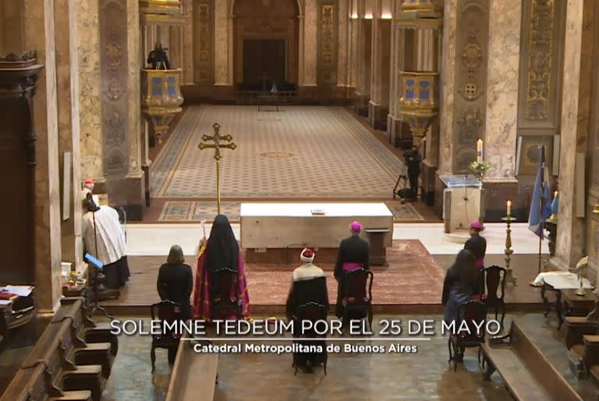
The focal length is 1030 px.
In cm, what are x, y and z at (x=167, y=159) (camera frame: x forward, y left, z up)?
(2206, 284, 88)

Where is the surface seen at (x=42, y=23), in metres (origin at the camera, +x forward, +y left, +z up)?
(9.56, 2.39, 1.65)

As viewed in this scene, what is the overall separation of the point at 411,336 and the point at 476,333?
4.14 feet

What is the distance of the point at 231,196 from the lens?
18.0 meters

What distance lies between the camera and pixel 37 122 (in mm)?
9633

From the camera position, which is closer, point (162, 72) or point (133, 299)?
point (133, 299)

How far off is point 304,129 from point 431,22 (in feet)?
37.5

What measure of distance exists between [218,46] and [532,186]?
20406 millimetres

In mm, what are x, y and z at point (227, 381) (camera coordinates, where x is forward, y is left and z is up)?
(9570, 673, -1684)

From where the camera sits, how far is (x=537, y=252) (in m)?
14.3

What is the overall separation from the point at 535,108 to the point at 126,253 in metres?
7.03

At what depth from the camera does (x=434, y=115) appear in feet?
55.4

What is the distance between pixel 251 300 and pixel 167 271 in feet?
6.96

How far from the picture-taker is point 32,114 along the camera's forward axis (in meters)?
9.48

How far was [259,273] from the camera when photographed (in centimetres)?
1288

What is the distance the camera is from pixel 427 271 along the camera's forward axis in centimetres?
1302

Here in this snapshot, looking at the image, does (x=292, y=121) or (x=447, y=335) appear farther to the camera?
(x=292, y=121)

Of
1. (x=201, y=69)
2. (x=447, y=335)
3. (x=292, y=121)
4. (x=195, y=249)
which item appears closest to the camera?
(x=447, y=335)

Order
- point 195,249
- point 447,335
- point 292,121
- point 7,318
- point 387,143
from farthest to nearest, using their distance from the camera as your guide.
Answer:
1. point 292,121
2. point 387,143
3. point 195,249
4. point 447,335
5. point 7,318

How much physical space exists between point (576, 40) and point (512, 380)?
4.83m

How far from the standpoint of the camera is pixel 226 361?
10.1 m

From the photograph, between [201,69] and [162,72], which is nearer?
[162,72]

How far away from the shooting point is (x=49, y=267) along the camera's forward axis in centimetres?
981
